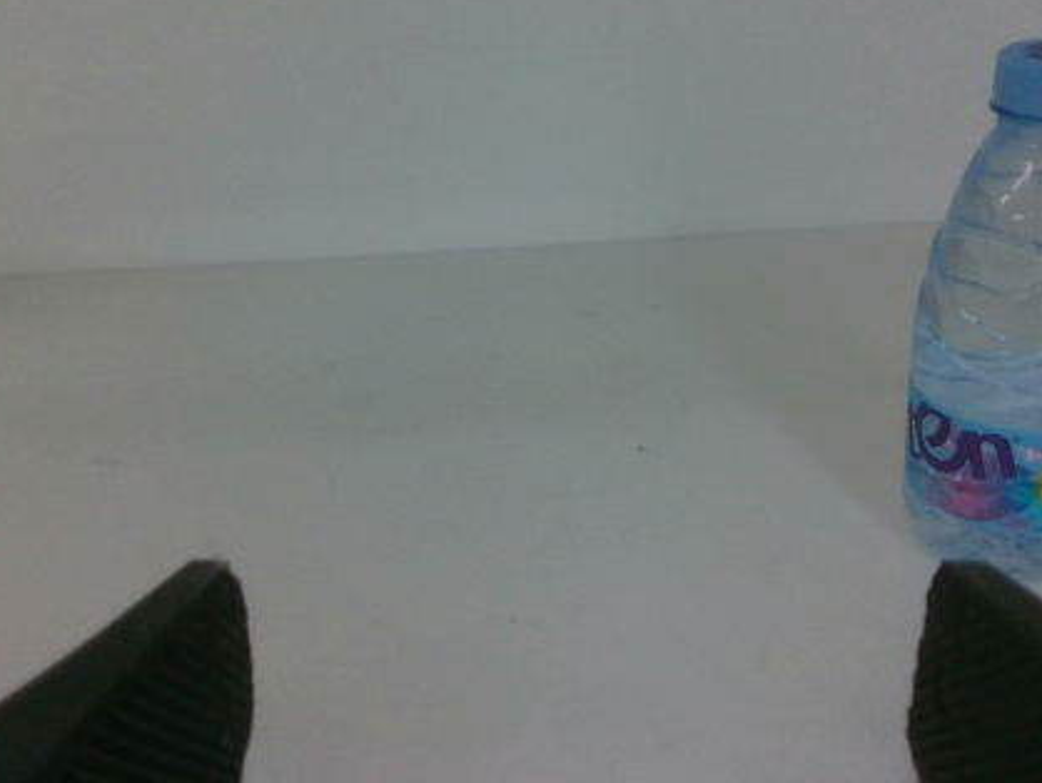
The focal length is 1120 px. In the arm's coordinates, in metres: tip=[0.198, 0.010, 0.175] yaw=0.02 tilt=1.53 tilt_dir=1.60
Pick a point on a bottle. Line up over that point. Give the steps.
Bottle: pixel (1033, 293)
Going straight down, the gripper lands: below the picture
Offset right in the picture ≈ 0.128 m
Offset up in the picture ≈ 0.200 m
Picture right, in the arm's axes = (cos(yaw), sin(yaw)) = (cos(0.02), sin(0.02)) = (1.000, 0.020)
Picture up, in the arm's axes = (-sin(yaw), cos(yaw)) = (-0.020, 1.000)
Move = offset right × picture right + offset up × picture up = 0.128 × (1.000, 0.020) + 0.200 × (-0.020, 1.000) = (0.124, 0.203) m
Goal = tip + move = (0.198, 0.010) + (0.124, 0.203) = (0.322, 0.213) m
Length of the move = √(0.124² + 0.203²) = 0.238 m
Lined up already (within 0.02 m)? 0.238 ≥ 0.02, so no
